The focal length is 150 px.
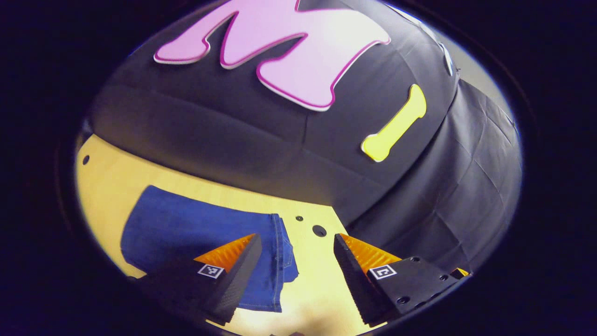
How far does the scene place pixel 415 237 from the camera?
1.364 feet

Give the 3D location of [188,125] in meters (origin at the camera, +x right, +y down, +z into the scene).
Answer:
(-0.220, -0.101, 0.229)

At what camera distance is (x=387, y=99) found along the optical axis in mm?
276

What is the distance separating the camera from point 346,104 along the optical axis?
0.902 feet

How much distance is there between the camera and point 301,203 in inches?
20.39

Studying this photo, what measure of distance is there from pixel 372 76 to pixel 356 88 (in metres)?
0.061

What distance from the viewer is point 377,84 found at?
0.815ft

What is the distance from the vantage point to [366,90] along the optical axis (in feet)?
0.844

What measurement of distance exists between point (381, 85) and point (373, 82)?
0.084 feet

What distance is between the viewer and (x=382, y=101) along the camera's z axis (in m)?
0.280

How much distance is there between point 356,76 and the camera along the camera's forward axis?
236 millimetres

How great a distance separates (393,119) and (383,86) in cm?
10.9

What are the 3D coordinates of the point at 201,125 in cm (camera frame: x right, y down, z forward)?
(-19.1, -10.0, 23.9)

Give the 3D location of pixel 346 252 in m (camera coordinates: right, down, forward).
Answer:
(0.038, 0.074, 0.096)

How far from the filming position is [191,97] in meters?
0.189

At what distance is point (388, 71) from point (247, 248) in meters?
0.441
